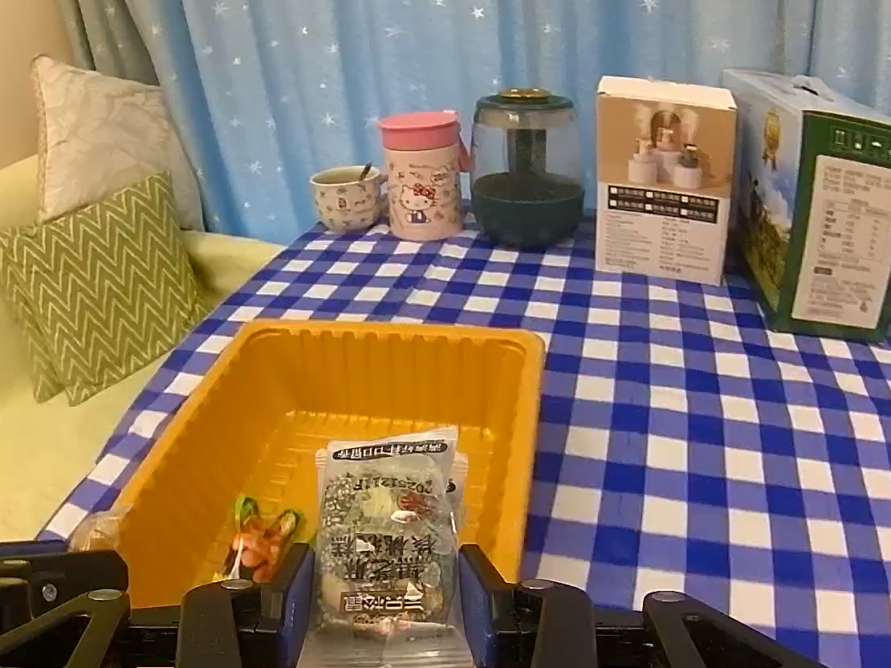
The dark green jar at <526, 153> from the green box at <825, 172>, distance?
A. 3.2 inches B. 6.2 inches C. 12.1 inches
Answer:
C
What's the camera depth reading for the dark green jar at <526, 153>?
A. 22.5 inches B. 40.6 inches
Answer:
A
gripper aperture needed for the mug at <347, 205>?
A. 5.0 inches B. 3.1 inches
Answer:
B
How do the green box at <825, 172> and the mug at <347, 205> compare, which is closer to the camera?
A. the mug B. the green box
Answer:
B
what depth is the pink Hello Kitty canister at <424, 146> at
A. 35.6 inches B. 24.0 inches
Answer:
B
